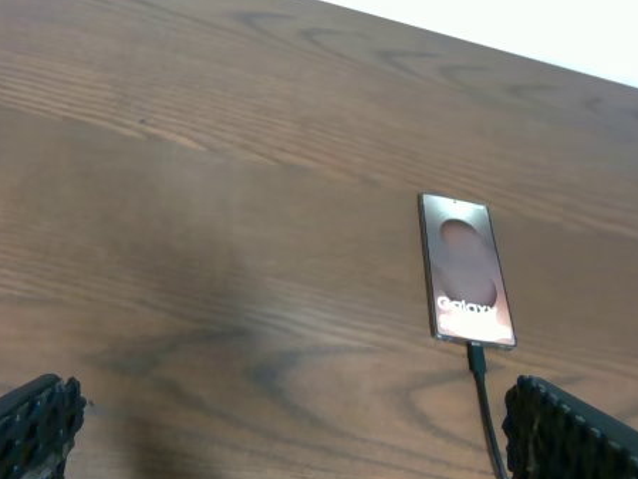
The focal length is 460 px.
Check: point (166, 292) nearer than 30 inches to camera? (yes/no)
yes
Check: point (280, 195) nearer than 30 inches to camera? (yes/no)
yes
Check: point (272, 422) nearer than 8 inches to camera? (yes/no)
no
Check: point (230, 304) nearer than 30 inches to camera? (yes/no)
yes
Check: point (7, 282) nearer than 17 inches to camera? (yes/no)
yes
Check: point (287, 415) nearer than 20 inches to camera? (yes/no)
yes
